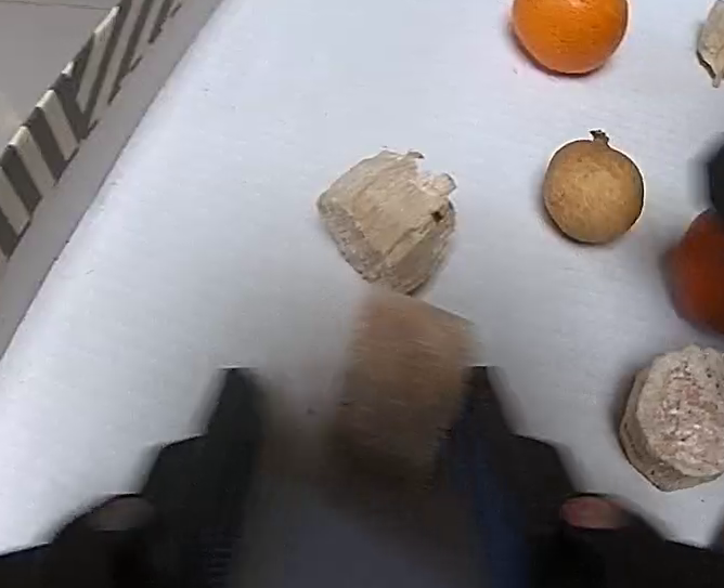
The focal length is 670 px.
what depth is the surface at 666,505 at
5.0 inches
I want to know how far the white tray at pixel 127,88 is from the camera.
5.8 inches
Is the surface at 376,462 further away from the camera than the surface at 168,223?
Nope
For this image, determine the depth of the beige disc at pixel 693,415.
4.6 inches
